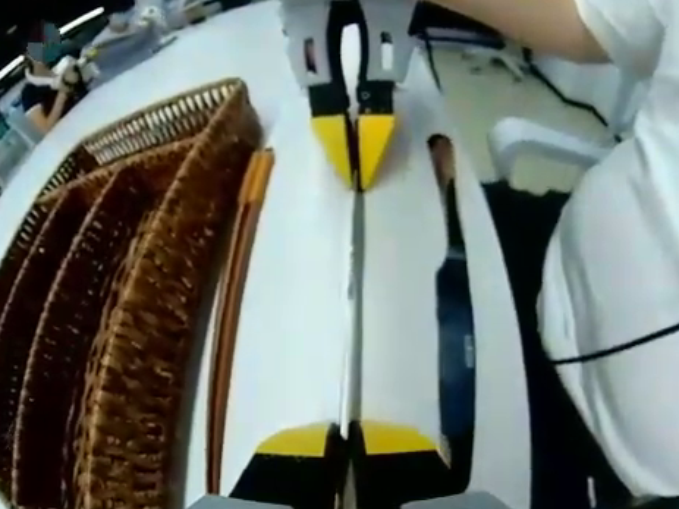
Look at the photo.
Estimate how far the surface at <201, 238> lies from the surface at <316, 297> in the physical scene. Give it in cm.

about 7.5 cm

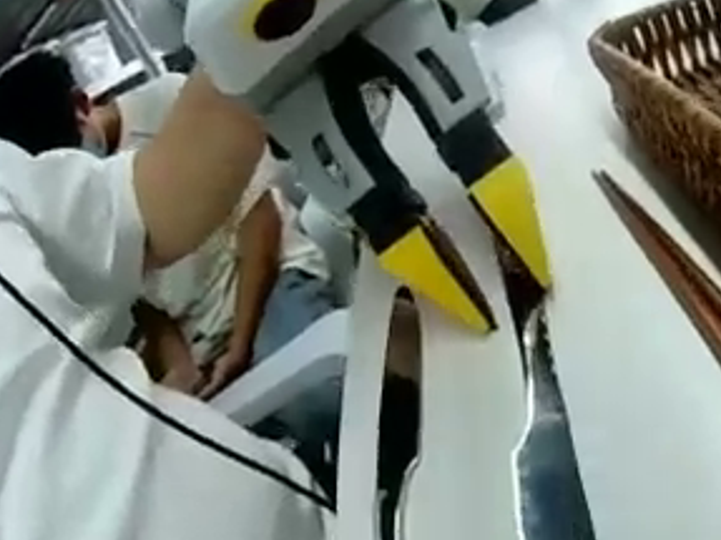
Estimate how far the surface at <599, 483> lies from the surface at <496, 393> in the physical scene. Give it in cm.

about 5.4 cm

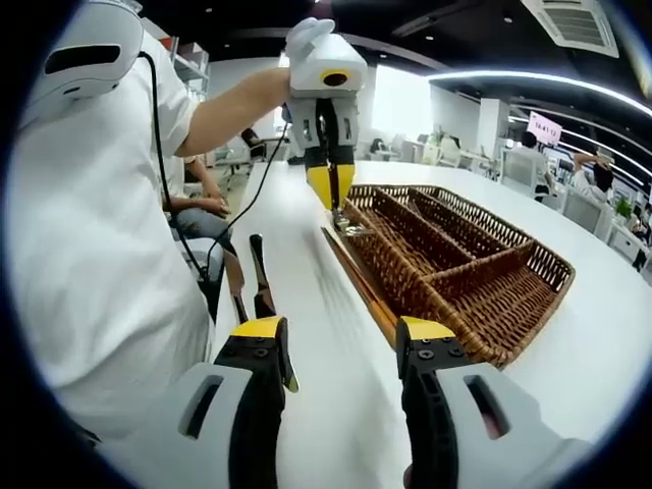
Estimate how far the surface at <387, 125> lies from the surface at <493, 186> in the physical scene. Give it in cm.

about 377.0 cm

